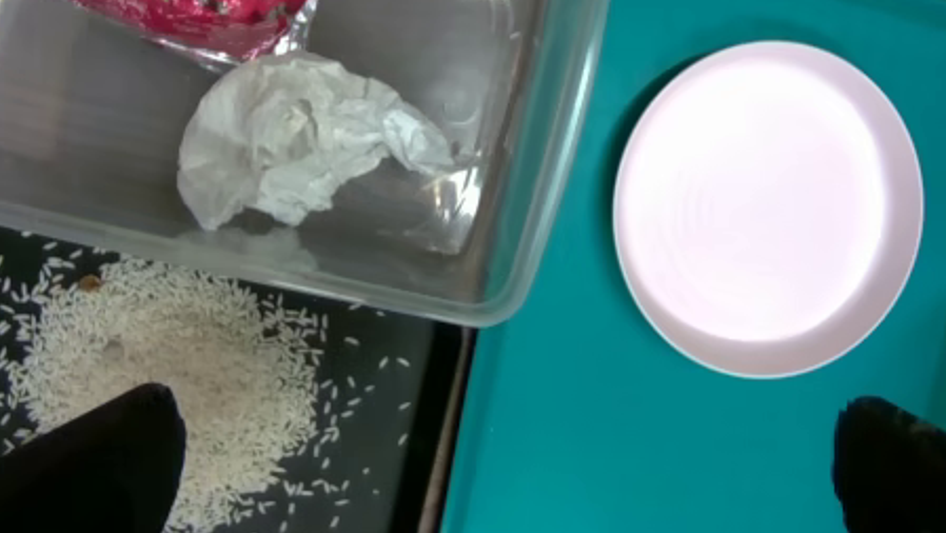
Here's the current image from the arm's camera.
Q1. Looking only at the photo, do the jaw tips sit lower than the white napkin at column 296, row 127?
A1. Yes.

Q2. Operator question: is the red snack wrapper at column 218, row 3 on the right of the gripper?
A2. No.

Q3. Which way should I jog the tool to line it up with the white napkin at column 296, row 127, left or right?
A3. left

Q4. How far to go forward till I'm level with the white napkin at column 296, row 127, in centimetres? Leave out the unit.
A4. 23.1

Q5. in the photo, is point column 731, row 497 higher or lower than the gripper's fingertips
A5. Lower.

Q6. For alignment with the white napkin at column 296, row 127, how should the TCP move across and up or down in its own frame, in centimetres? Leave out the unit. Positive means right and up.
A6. -10.3, -4.8

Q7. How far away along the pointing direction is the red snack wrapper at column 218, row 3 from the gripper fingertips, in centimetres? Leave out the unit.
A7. 25.9

